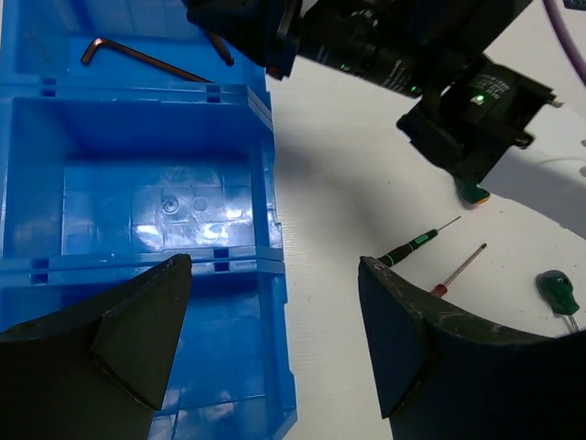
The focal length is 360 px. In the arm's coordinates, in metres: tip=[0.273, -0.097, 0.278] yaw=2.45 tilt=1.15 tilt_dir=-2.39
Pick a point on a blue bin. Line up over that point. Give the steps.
Blue bin: pixel (231, 390)
Spot straight below the gripper: (220, 295)
Offset right in the image: about 0.016 m
Offset up in the image: about -0.097 m
Image right, in the arm's axes = (cos(yaw), sin(yaw)) = (cos(2.45), sin(2.45)) = (-0.770, 0.638)
Image up, in the arm's axes = (-sin(yaw), cos(yaw)) = (-0.638, -0.770)
Move = offset right * image right + offset up * image up = 0.016 * (-0.770, 0.638) + (-0.097) * (-0.638, -0.770) = (0.050, 0.085) m
Target = tip + move = (0.273, -0.097) + (0.050, 0.085) = (0.323, -0.012) m
Distance to move = sqrt(0.050^2 + 0.085^2) = 0.099 m
Lined up before the move (within 0.02 m)? 0.099 >= 0.02, so no
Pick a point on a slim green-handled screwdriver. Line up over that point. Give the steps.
Slim green-handled screwdriver: pixel (404, 251)
Spot straight below the gripper: (220, 295)
Offset right in the image: about 0.223 m
Offset up in the image: about 0.056 m
Image right, in the arm's axes = (cos(yaw), sin(yaw)) = (cos(2.45), sin(2.45)) = (-0.770, 0.638)
Image up, in the arm's axes = (-sin(yaw), cos(yaw)) = (-0.638, -0.770)
Move = offset right * image right + offset up * image up = 0.223 * (-0.770, 0.638) + 0.056 * (-0.638, -0.770) = (-0.207, 0.099) m
Target = tip + move = (0.273, -0.097) + (-0.207, 0.099) = (0.066, 0.002) m
Distance to move = sqrt((-0.207)^2 + 0.099^2) = 0.229 m
Lined up before the move (within 0.02 m)? 0.229 >= 0.02, so no
